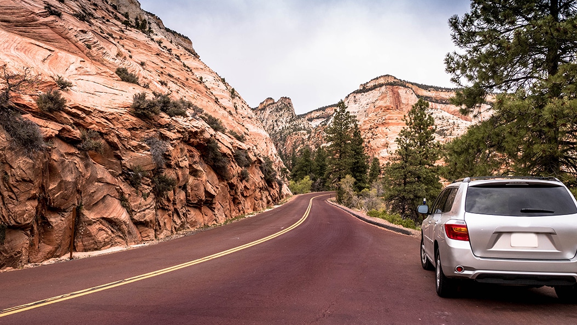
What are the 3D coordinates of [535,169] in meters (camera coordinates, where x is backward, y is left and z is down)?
(-9.58, -7.03, 0.21)

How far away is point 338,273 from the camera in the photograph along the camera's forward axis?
6725 millimetres

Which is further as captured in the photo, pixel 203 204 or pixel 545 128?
pixel 203 204

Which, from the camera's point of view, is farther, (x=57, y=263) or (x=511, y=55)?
(x=511, y=55)

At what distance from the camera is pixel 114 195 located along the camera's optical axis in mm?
12059

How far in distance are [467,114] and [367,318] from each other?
10427 millimetres

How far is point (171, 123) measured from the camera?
55.8ft

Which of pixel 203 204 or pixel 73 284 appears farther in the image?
pixel 203 204

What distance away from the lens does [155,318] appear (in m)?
4.22

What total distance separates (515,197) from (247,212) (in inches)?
930

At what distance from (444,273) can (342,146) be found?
53.0 m

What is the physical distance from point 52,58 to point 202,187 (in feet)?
32.2

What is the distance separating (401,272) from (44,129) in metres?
11.3

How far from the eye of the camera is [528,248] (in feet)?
14.6

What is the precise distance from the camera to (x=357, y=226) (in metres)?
16.4

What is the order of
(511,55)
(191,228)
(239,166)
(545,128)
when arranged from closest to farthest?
(545,128) → (511,55) → (191,228) → (239,166)

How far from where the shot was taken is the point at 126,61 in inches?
872

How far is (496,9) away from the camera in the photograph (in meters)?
10.8

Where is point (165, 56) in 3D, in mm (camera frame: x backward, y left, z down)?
(-35719, 13830, -11849)

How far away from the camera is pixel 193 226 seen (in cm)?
1665

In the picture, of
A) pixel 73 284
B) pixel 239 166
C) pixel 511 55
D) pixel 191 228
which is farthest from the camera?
pixel 239 166

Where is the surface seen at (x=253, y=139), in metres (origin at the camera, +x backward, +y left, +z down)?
(-43.93, 4.90, -3.15)

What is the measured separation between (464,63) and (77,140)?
551 inches
